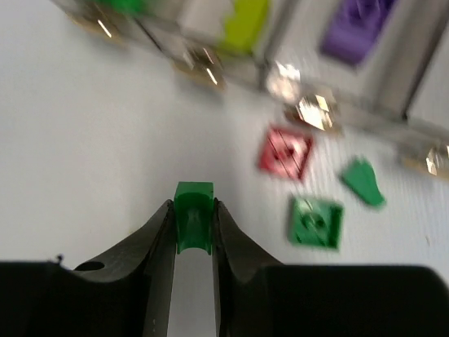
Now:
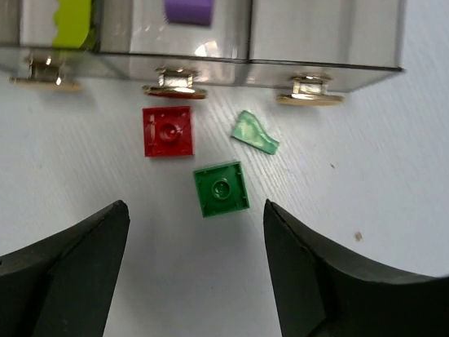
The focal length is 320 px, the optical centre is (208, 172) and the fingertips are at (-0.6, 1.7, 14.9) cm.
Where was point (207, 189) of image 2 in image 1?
[300, 217]
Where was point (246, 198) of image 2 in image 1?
[336, 240]
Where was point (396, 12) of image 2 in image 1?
out of view
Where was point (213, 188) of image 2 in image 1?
[307, 219]
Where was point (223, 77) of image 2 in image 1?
[359, 121]
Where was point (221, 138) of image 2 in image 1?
[327, 174]
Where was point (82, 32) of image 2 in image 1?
[244, 36]
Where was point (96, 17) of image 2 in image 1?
[261, 29]
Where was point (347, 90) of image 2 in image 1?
out of view
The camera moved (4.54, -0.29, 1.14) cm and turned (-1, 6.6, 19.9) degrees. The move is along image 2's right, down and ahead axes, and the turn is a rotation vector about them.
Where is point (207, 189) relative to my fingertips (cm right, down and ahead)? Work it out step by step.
Same point in image 1: (300, 217)
Lens distortion: small
Without the rotation = (300, 217) rotated by (1, -6.6, -19.9) degrees = (270, 183)
Disparity in x = 270 - 207 = 63 px
Pixels from centre = 270 - 208 = 62 px
Depth = (focal length · move right - pixels from centre · move ahead) / disparity = (320 · 4.54 - 62 · 1.14) / 63 = (1452.8 - 70.68) / 63 = 1382.12 / 63 = 21.9 cm
Right of the camera = (x - centre x) · depth / focal length = (207 - 208) · 21.9 / 320 = -0.1 cm
Down from the camera = (y - centre y) · depth / focal length = (189 - 172) · 21.9 / 320 = 1.2 cm
Offset = (right, down, depth) - fingertips = (-0.1, 1.2, 21.9) - (-0.6, 1.7, 14.9) = (0.5, -0.5, 7.0) cm
Would closing now pinch that exact spot? no
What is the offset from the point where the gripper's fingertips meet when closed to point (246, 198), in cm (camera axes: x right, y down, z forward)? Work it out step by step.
Same point in image 1: (336, 240)
Lens distortion: small
Without the rotation = (336, 240) rotated by (1, -6.6, -19.9) degrees = (309, 192)
Disparity in x = 309 - 246 = 63 px
Pixels from centre = 309 - 208 = 101 px
Depth = (focal length · move right - pixels from centre · move ahead) / disparity = (320 · 4.54 - 101 · 1.14) / 63 = (1452.8 - 115.14) / 63 = 1337.66 / 63 = 21.2 cm
Right of the camera = (x - centre x) · depth / focal length = (246 - 208) · 21.2 / 320 = 2.5 cm
Down from the camera = (y - centre y) · depth / focal length = (198 - 172) · 21.2 / 320 = 1.7 cm
Offset = (right, down, depth) - fingertips = (2.5, 1.7, 21.2) - (-0.6, 1.7, 14.9) = (3.1, 0.0, 6.3) cm
Would closing now pinch that exact spot? no
